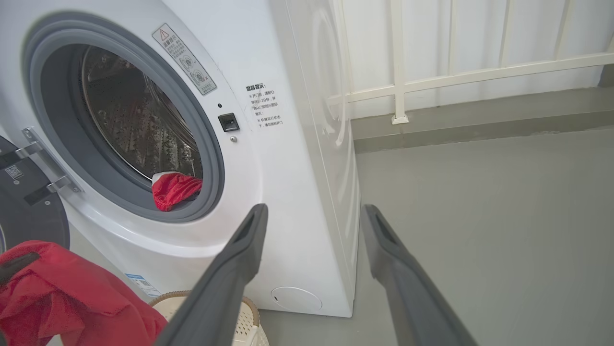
(1) Quick one: depth of the white railing near (431, 81)? [metres]
Solution: 0.928 meters
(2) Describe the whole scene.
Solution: A white front-loading washing machine stands on a grey floor with its round door open and some red fabric at the drum opening. More red fabric is at the lower left, near a light-coloured basket with holes in it. A pale railing runs along a low ledge in the background, and two dark gripper fingers reach in from the bottom.
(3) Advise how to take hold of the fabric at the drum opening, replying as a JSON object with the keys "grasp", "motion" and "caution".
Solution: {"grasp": "pinch a bunched fold of the fabric where it rests at the bottom of the opening", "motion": "pull it slowly straight out through the opening", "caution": "avoid catching the grey rubber seal or bumping the open door"}
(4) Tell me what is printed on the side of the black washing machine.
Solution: The washing machine is white, not black, and I can't see any printing on its side panel, though there are labels on its front.
